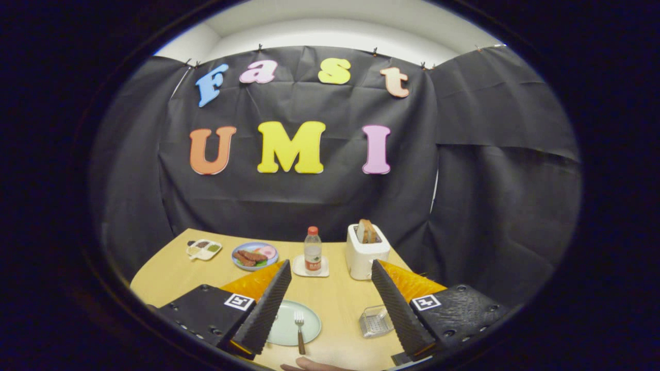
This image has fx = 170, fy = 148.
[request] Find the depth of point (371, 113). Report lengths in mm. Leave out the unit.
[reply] 830
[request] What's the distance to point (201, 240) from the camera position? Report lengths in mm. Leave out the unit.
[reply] 587
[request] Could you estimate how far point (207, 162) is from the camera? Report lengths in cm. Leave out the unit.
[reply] 74.5
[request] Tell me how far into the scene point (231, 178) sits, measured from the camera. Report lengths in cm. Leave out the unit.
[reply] 79.5
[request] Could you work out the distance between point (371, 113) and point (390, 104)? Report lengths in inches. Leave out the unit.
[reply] 5.9
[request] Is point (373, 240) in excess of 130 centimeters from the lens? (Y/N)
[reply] N
